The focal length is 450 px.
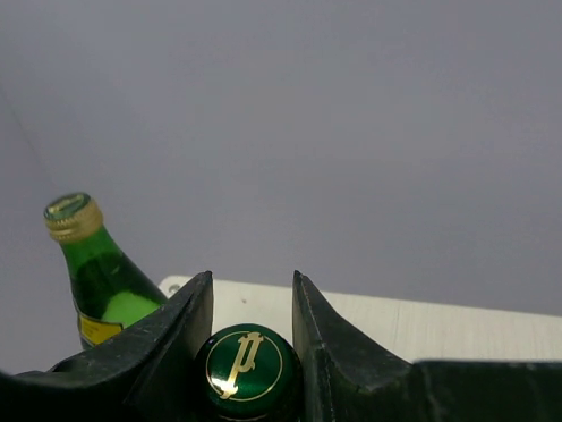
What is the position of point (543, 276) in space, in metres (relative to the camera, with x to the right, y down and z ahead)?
(0.274, 0.068, 0.467)

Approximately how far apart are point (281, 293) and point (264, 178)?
170 mm

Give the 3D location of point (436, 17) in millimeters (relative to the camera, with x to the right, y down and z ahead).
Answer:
(127, -158, 372)

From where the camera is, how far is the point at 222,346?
0.359 ft

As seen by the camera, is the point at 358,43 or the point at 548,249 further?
the point at 548,249

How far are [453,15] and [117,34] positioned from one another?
352mm

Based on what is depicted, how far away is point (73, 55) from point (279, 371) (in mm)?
555

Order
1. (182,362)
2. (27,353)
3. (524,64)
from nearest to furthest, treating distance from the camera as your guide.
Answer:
(182,362)
(524,64)
(27,353)

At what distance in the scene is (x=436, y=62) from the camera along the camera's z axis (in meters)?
0.391

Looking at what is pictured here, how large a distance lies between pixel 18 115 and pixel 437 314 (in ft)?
2.059

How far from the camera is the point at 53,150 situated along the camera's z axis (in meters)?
0.661

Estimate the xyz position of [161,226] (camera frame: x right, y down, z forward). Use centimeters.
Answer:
(-18.1, 2.3, 66.7)

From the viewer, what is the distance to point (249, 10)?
0.428 meters

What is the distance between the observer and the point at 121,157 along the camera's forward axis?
61.3 centimetres

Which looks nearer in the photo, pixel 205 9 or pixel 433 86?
pixel 433 86

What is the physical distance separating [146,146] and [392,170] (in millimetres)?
317

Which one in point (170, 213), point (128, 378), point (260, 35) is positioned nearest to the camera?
point (128, 378)

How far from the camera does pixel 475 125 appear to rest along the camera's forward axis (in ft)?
1.339

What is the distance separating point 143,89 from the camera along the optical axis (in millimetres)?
530

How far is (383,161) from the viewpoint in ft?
1.520

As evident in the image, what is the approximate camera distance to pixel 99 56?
0.527 metres

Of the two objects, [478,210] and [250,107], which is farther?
[250,107]

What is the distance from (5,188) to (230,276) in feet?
1.169
